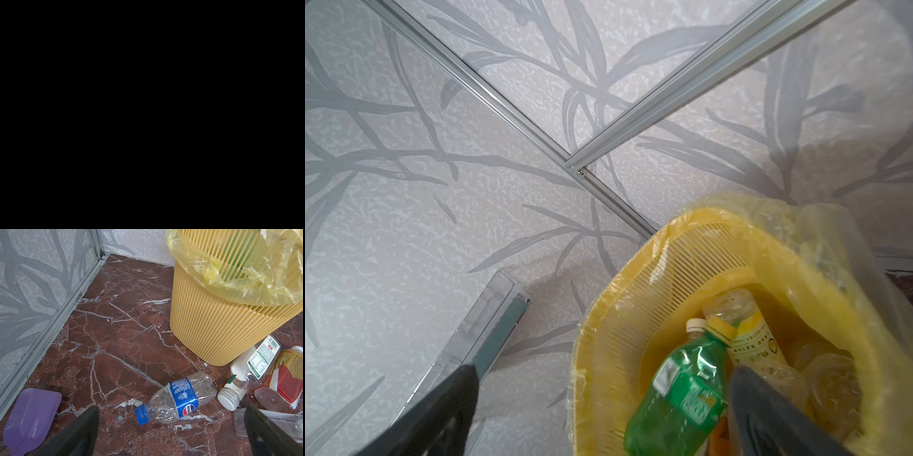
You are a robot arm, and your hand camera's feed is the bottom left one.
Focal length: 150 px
Input: Could you work out the full three-part move from my fingertips to the purple scoop seen at (29, 420) (centimetres)? Answer in a sentence.
Output: In gripper coordinates, the offset from the fingertips to the purple scoop seen at (29, 420) is 24.3 cm to the left, 15.3 cm down and 10.2 cm forward.
Input: Distance, please: fingertips to the blue label seen at (177, 399). (in centimetres) Answer in a sentence.
Output: From the fingertips, the distance to the blue label seen at (177, 399) comes to 18.8 cm.
